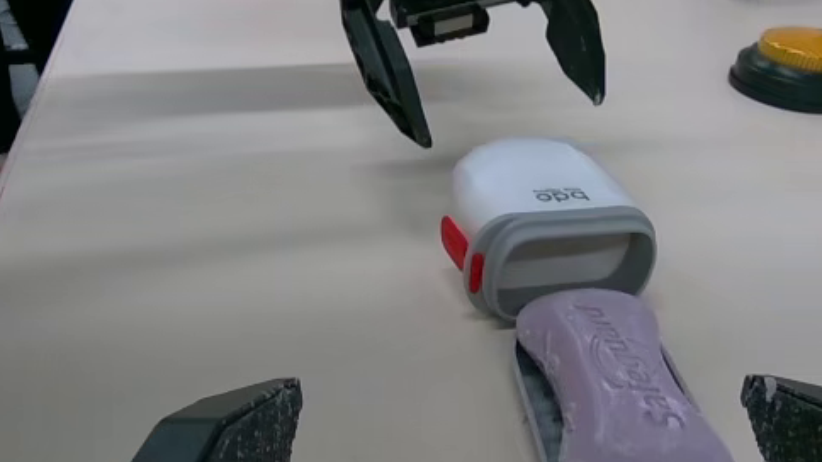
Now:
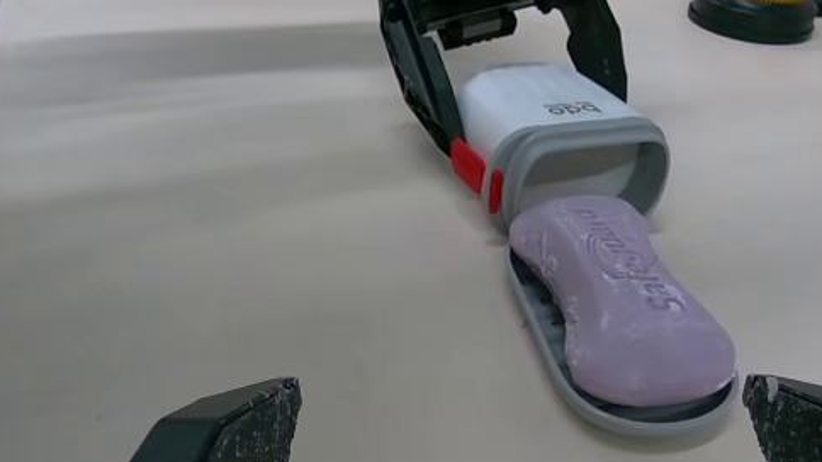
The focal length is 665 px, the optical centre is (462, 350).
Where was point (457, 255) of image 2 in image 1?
[465, 339]
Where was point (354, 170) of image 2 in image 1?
[372, 241]
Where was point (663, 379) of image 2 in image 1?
out of view
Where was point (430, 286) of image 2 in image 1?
[434, 372]
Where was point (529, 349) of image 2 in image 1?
[527, 447]
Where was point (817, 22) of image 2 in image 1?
out of view
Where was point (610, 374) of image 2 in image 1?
out of view
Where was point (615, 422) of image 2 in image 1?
out of view
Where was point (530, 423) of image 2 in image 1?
out of view
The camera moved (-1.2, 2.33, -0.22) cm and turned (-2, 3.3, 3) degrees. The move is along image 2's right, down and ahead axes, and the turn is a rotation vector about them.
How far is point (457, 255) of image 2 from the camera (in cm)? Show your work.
Match in image 1: (465, 339)
Lens distortion: small
Corrected for the turn = (465, 339) rotated by (2, -3.3, -3) degrees = (425, 317)
Shift in y = 317 - 255 = 62 px
Pixels from centre = 317 - 350 = -33 px
Depth = (focal length · move down - pixels from centre · move ahead) / shift = (665 · 2.33 - (-33) · (-0.22)) / 62 = (1549.45 - 7.26) / 62 = 1542.19 / 62 = 24.9 cm
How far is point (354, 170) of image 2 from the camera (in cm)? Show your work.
Match in image 1: (372, 241)
Lens distortion: small
Corrected for the turn = (372, 241) rotated by (2, -3.3, -3) degrees = (326, 222)
Shift in y = 222 - 170 = 52 px
Pixels from centre = 222 - 350 = -128 px
Depth = (focal length · move down - pixels from centre · move ahead) / shift = (665 · 2.33 - (-128) · (-0.22)) / 52 = (1549.45 - 28.16) / 52 = 1521.29 / 52 = 29.3 cm
